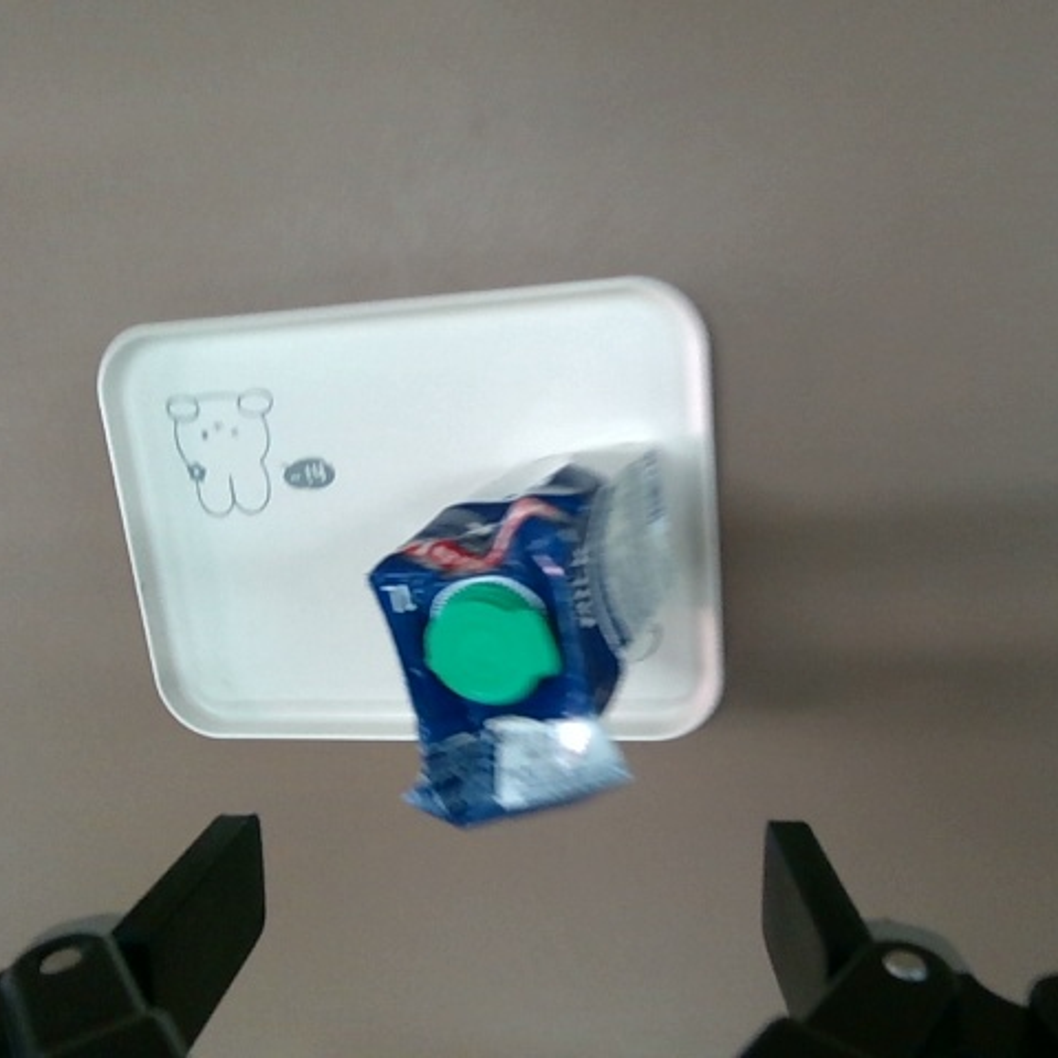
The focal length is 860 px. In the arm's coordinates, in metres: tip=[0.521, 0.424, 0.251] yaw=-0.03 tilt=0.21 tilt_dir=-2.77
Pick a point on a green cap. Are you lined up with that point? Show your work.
Green cap: pixel (492, 649)
Spot straight below the gripper: (615, 635)
Error right in the picture ≈ -0.032 m
Error up in the picture ≈ 0.006 m
Picture right, in the arm's axes = (cos(yaw), sin(yaw)) = (cos(-0.03), sin(-0.03)) = (1.000, -0.030)
Picture up, in the arm's axes = (-sin(yaw), cos(yaw)) = (0.030, 1.000)
Move = error right * picture right + error up * picture up = -0.032 * (1.000, -0.030) + 0.006 * (0.030, 1.000) = (-0.032, 0.007) m
Target = tip + move = (0.521, 0.424) + (-0.032, 0.007) = (0.489, 0.431) m
Length of the move = sqrt((-0.032)^2 + 0.007^2) = 0.033 m
Lined up (within 0.02 m)? 0.033 >= 0.02, so no
